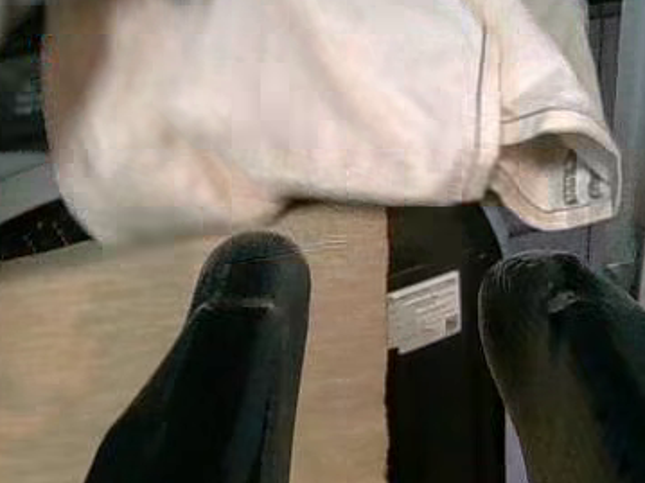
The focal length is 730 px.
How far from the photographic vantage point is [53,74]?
0.399 m

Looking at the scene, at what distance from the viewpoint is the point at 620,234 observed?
1.291 feet

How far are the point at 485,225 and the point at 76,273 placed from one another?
0.236 m

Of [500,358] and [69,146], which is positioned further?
[69,146]

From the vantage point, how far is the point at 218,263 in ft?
0.309

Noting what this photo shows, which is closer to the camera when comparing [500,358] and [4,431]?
[500,358]

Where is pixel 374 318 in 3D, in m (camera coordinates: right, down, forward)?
(0.029, 0.045, 0.430)

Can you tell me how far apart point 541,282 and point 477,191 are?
0.308 m

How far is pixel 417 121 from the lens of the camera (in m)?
0.367

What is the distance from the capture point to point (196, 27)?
386 mm

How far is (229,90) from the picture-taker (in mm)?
388

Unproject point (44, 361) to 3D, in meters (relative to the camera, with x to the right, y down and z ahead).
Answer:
(-0.156, 0.067, 0.405)

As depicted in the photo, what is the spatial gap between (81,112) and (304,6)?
0.440 ft

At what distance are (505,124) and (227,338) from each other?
312mm

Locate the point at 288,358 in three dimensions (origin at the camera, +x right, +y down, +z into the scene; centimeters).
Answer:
(-0.4, 1.3, 7.9)

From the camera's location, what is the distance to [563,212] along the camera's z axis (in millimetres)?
383

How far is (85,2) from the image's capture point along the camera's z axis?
390 mm

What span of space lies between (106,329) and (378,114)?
0.626 feet

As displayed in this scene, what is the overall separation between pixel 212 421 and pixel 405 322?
381 millimetres

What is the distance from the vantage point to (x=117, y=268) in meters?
0.399
